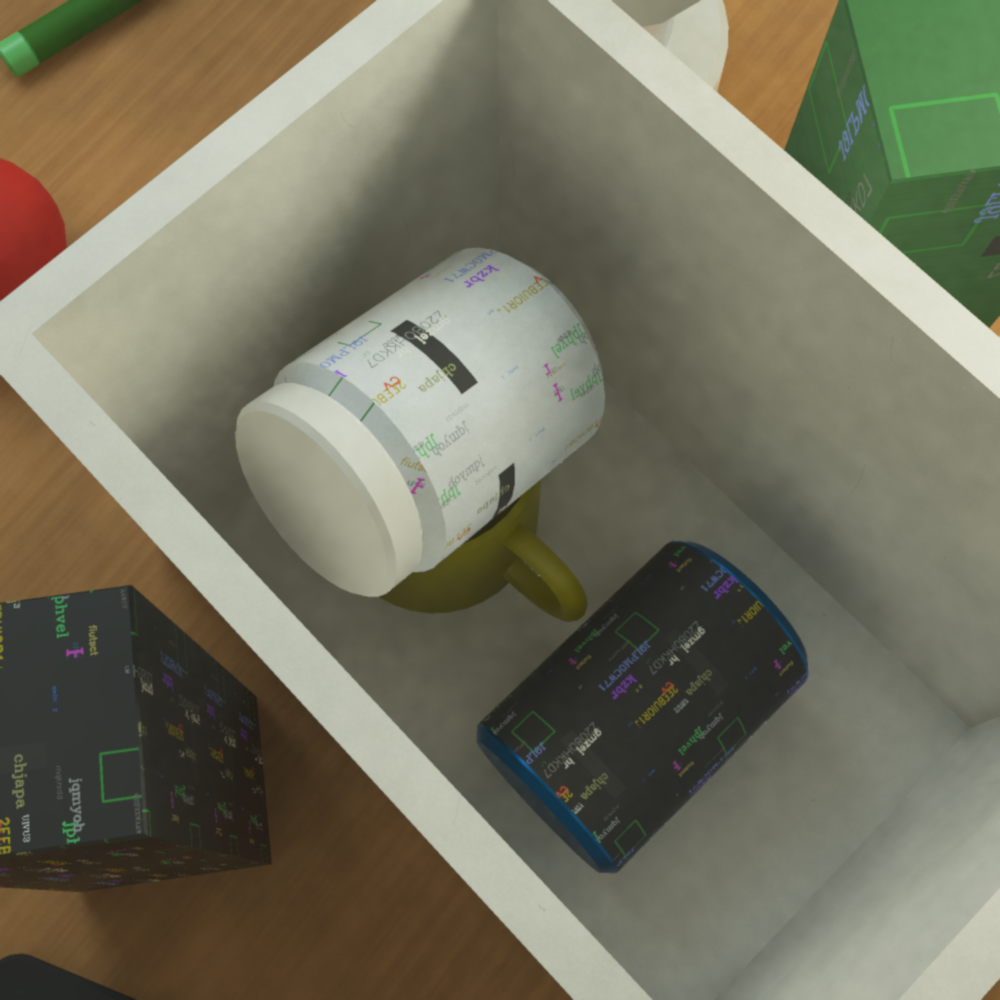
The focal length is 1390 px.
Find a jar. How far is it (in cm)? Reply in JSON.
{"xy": [422, 420], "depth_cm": 40.7}
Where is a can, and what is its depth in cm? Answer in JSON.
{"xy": [645, 702], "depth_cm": 48.7}
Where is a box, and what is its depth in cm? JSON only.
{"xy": [121, 748], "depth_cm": 36.2}
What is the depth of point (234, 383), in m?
0.491
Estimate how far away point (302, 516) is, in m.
0.436
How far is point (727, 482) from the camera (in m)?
0.573
